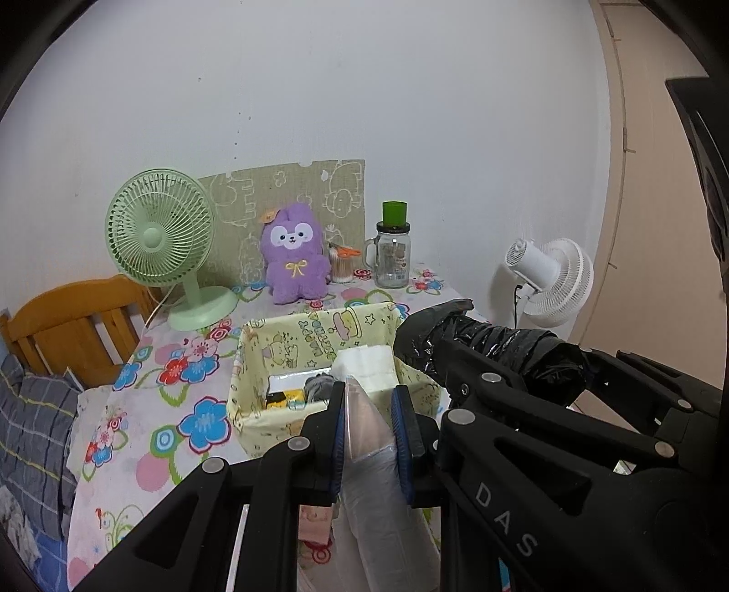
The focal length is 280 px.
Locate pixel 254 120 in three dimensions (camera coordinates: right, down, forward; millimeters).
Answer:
(-248, -436, 468)

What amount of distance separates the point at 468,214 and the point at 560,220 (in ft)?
1.47

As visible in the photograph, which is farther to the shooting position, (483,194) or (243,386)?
(483,194)

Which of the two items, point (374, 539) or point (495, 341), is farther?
point (495, 341)

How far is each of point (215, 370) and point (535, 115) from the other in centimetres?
107.7

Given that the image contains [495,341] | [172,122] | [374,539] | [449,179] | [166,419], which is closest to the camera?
[374,539]

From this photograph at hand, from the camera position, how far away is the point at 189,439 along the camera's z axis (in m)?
0.28

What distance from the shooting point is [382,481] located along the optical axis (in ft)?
0.27

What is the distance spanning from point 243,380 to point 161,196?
32.4cm

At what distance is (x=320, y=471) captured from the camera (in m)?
0.07

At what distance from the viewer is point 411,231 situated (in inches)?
27.97

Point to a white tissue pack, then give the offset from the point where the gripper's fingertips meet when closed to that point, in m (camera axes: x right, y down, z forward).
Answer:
(367,367), offset (0.000, 0.020, 0.177)

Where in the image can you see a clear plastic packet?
[374, 460]

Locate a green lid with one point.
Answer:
[394,214]

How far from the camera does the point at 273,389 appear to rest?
348 mm

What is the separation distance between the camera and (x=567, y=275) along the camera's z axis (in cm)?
62.9

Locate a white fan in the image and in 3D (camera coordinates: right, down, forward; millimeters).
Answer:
[554, 283], at (536, -101, 671)

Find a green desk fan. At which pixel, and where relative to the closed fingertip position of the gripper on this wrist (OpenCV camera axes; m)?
(160, 237), offset (-0.329, -0.163, 0.213)

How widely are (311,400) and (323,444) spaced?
213mm

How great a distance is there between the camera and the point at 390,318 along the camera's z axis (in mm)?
357

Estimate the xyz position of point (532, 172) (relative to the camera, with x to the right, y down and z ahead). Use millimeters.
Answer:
(532, -469, 700)

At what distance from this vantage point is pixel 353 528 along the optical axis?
77mm

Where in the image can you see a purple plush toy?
(296, 255)
